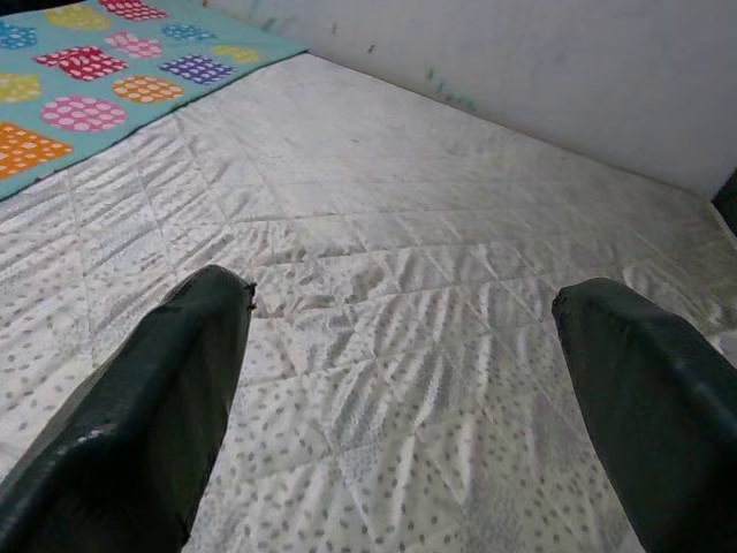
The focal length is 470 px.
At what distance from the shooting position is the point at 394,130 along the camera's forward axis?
107.9 cm

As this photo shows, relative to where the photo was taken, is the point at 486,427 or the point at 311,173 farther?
the point at 311,173

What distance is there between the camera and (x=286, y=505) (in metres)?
0.415

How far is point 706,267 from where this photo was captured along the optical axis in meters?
0.958

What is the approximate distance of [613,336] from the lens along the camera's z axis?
8.1 cm

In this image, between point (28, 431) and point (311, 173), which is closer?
point (28, 431)

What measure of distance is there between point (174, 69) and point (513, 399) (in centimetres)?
95.9

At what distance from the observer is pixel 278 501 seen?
1.363 ft

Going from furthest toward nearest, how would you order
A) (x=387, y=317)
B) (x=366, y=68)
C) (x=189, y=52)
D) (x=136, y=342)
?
(x=366, y=68), (x=189, y=52), (x=387, y=317), (x=136, y=342)

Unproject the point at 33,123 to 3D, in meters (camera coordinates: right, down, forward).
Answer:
(-0.536, -0.241, 0.758)

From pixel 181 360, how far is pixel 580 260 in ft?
2.943

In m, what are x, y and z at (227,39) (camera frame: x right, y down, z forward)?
(-0.364, -0.612, 1.227)

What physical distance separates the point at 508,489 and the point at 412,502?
108 mm

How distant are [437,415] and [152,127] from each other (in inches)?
27.48

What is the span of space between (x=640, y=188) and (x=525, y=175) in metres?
0.347

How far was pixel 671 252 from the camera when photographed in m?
0.971

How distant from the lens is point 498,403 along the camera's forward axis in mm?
561

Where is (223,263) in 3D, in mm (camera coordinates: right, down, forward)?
(-189, -13, 624)

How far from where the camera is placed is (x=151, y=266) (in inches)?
23.20

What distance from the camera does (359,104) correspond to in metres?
1.146

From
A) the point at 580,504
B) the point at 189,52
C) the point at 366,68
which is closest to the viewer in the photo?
the point at 580,504

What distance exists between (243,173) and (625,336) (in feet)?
2.569

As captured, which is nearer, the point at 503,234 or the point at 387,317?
the point at 387,317
